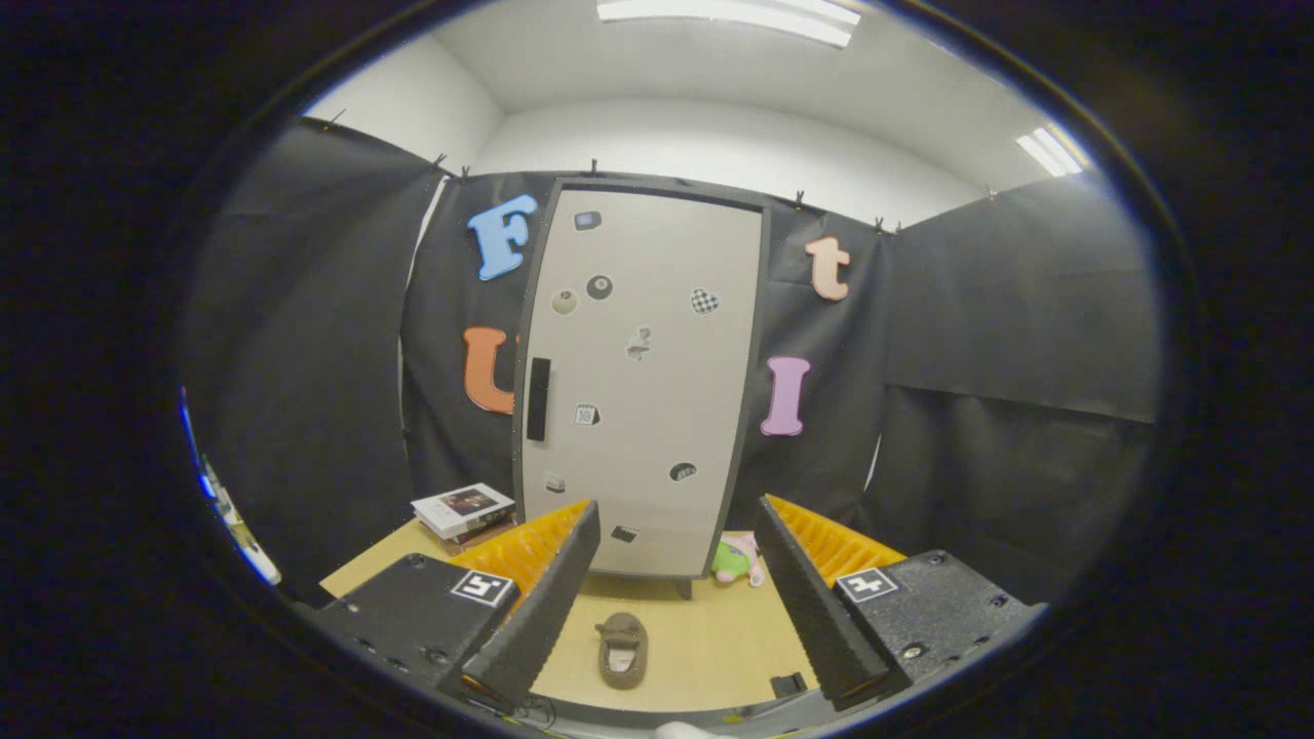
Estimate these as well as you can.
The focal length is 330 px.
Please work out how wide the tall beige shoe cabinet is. 398 mm
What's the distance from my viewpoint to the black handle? 535 mm
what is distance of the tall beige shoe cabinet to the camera 548 mm
